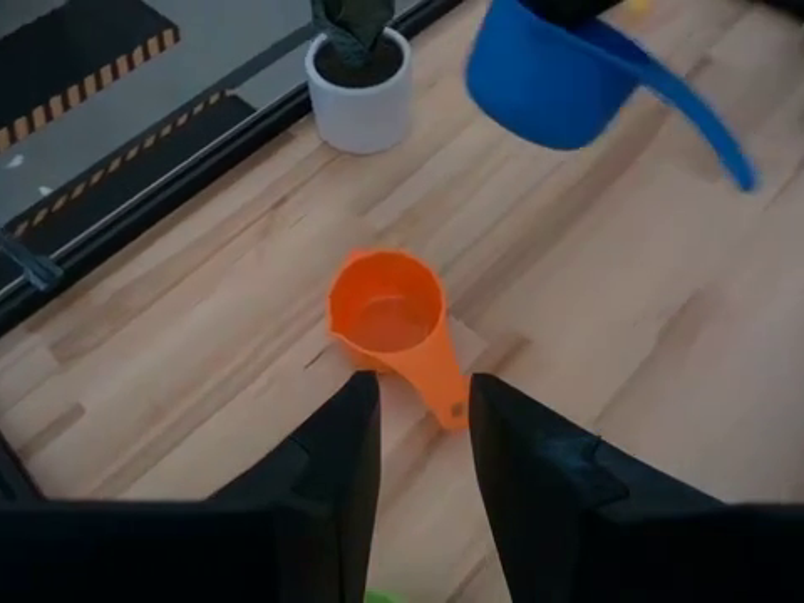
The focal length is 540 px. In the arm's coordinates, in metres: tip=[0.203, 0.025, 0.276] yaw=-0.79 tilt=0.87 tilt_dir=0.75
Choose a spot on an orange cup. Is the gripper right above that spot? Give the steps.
Orange cup: at (387, 298)
Going straight down, the gripper lands at: (384, 551)
Error right in the picture ~ 0.002 m
Error up in the picture ~ 0.187 m
Picture right, in the arm's axes = (cos(yaw), sin(yaw)) = (cos(-0.79), sin(-0.79)) = (0.704, -0.710)
Picture up, in the arm's axes = (-sin(yaw), cos(yaw)) = (0.710, 0.704)
Move = error right * picture right + error up * picture up = 0.002 * (0.704, -0.710) + 0.187 * (0.710, 0.704) = (0.134, 0.130) m
Target = tip + move = (0.203, 0.025) + (0.134, 0.130) = (0.337, 0.155) m
Length of the move = sqrt(0.134**2 + 0.130**2) = 0.187 m
Lined up (within 0.02 m)? 0.187 >= 0.02, so no
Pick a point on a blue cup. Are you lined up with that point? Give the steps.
Blue cup: at (555, 76)
Going straight down, the gripper lands at: (384, 551)
Error right in the picture ~ 0.062 m
Error up in the picture ~ 0.154 m
Picture right, in the arm's axes = (cos(yaw), sin(yaw)) = (cos(-0.79), sin(-0.79)) = (0.704, -0.710)
Picture up, in the arm's axes = (-sin(yaw), cos(yaw)) = (0.710, 0.704)
Move = error right * picture right + error up * picture up = 0.062 * (0.704, -0.710) + 0.154 * (0.710, 0.704) = (0.153, 0.064) m
Target = tip + move = (0.203, 0.025) + (0.153, 0.064) = (0.356, 0.089) m
Length of the move = sqrt(0.153**2 + 0.064**2) = 0.166 m
Lined up (within 0.02 m)? 0.166 >= 0.02, so no
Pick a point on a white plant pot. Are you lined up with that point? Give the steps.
White plant pot: at (362, 114)
Going straight down, the gripper lands at: (384, 551)
Error right in the picture ~ -0.021 m
Error up in the picture ~ 0.349 m
Picture right, in the arm's axes = (cos(yaw), sin(yaw)) = (cos(-0.79), sin(-0.79)) = (0.704, -0.710)
Picture up, in the arm's axes = (-sin(yaw), cos(yaw)) = (0.710, 0.704)
Move = error right * picture right + error up * picture up = -0.021 * (0.704, -0.710) + 0.349 * (0.710, 0.704) = (0.233, 0.261) m
Target = tip + move = (0.203, 0.025) + (0.233, 0.261) = (0.436, 0.286) m
Length of the move = sqrt(0.233**2 + 0.261**2) = 0.350 m
Lined up (within 0.02 m)? 0.350 >= 0.02, so no
